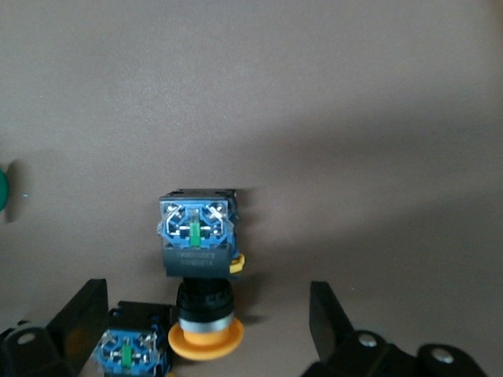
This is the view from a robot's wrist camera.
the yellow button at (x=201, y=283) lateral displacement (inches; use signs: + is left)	+0.2
